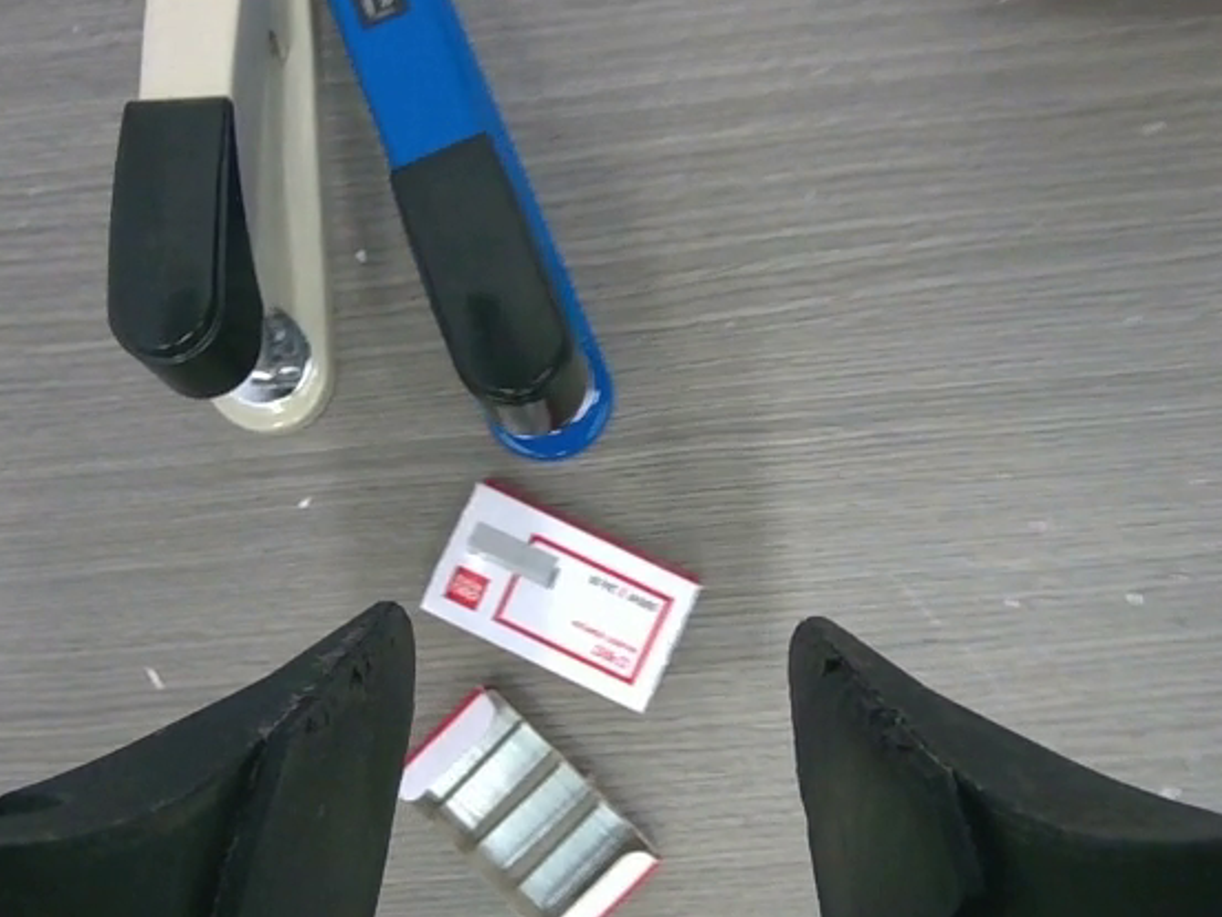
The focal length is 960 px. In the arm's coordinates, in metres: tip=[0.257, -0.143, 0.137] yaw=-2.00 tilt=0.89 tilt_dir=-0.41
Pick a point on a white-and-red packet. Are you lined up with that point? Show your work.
White-and-red packet: at (542, 586)
Going straight down, the gripper lands at: (610, 591)
Error right in the image ≈ -0.019 m
Error up in the image ≈ 0.001 m
Image right, in the arm's axes = (cos(yaw), sin(yaw)) = (cos(-2.00), sin(-2.00)) = (-0.416, -0.909)
Image up, in the arm's axes = (-sin(yaw), cos(yaw)) = (0.909, -0.416)
Move = error right · image right + error up · image up = -0.019 · (-0.416, -0.909) + 0.001 · (0.909, -0.416) = (0.009, 0.017) m
New position = tip + move = (0.257, -0.143) + (0.009, 0.017) = (0.266, -0.126) m
Distance to move = √(0.009² + 0.017²) = 0.019 m
Lined up (within 0.02 m)? 0.019 < 0.02, so yes
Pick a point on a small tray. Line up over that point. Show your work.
Small tray: at (549, 840)
Going straight down, the gripper lands at: (610, 591)
Error right in the image ≈ -0.017 m
Error up in the image ≈ -0.073 m
Image right, in the arm's axes = (cos(yaw), sin(yaw)) = (cos(-2.00), sin(-2.00)) = (-0.416, -0.909)
Image up, in the arm's axes = (-sin(yaw), cos(yaw)) = (0.909, -0.416)
Move = error right · image right + error up · image up = -0.017 · (-0.416, -0.909) + (-0.073) · (0.909, -0.416) = (-0.059, 0.046) m
New position = tip + move = (0.257, -0.143) + (-0.059, 0.046) = (0.198, -0.097) m
Distance to move = √((-0.059)² + 0.046²) = 0.075 m
Lined up before the move (within 0.02 m)? 0.075 ≥ 0.02, so no
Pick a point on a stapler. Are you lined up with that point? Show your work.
Stapler: at (215, 204)
Going straight down, the gripper lands at: (610, 591)
Error right in the image ≈ -0.086 m
Error up in the image ≈ 0.088 m
Image right, in the arm's axes = (cos(yaw), sin(yaw)) = (cos(-2.00), sin(-2.00)) = (-0.416, -0.909)
Image up, in the arm's axes = (-sin(yaw), cos(yaw)) = (0.909, -0.416)
Move = error right · image right + error up · image up = -0.086 · (-0.416, -0.909) + 0.088 · (0.909, -0.416) = (0.116, 0.042) m
New position = tip + move = (0.257, -0.143) + (0.116, 0.042) = (0.373, -0.101) m
Distance to move = √(0.116² + 0.042²) = 0.123 m
Lined up (within 0.02 m)? 0.123 ≥ 0.02, so no
